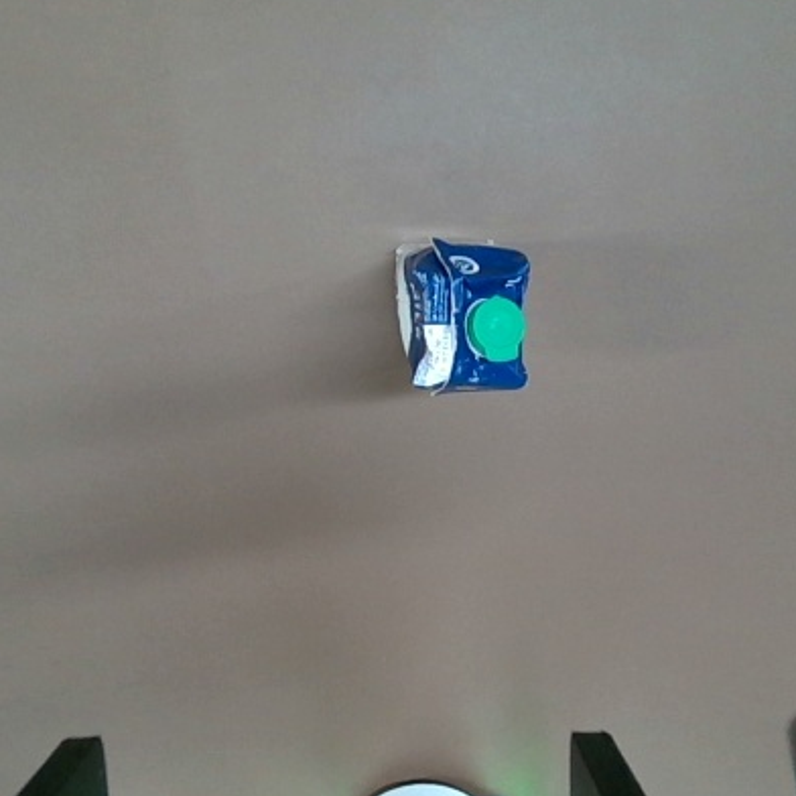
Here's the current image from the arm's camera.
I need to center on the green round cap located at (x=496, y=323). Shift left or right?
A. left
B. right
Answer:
B.
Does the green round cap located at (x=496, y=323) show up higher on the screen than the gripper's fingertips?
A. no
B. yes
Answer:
B.
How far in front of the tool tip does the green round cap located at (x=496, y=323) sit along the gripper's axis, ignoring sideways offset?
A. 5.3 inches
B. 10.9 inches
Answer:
B.
